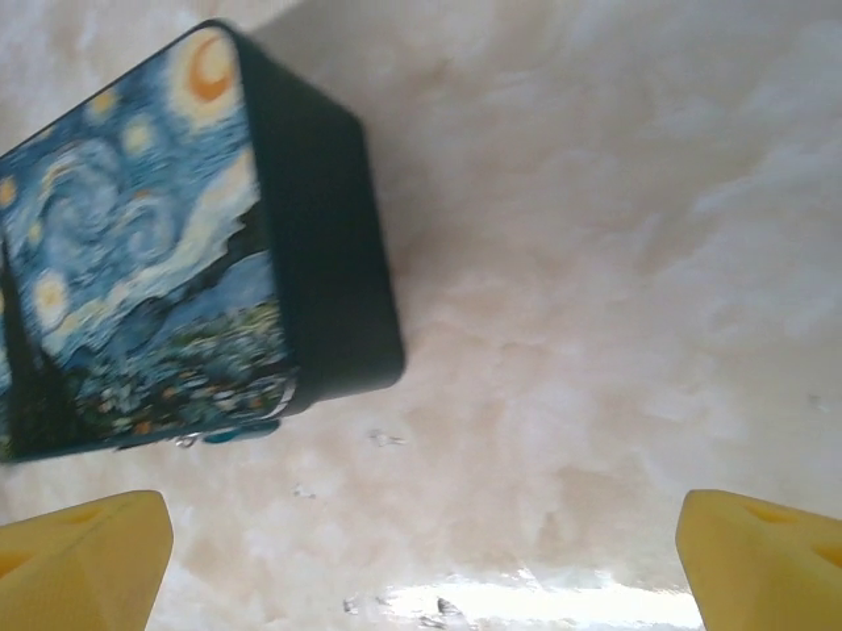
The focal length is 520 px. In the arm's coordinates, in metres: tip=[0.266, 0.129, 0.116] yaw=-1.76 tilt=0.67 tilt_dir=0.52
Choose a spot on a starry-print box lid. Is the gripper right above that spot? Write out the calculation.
Starry-print box lid: at (198, 292)
Where the gripper would land: (557, 426)
Error right in the image ≈ -0.096 m
Error up in the image ≈ 0.048 m
Image right, in the arm's axes = (cos(yaw), sin(yaw)) = (cos(-1.76), sin(-1.76)) = (-0.188, -0.982)
Image up, in the arm's axes = (-sin(yaw), cos(yaw)) = (0.982, -0.188)
Move = error right × image right + error up × image up = -0.096 × (-0.188, -0.982) + 0.048 × (0.982, -0.188) = (0.065, 0.085) m
Goal = tip + move = (0.266, 0.129) + (0.065, 0.085) = (0.331, 0.214) m
Length of the move = √(0.065² + 0.085²) = 0.107 m
Lined up (within 0.02 m)? 0.107 ≥ 0.02, so no
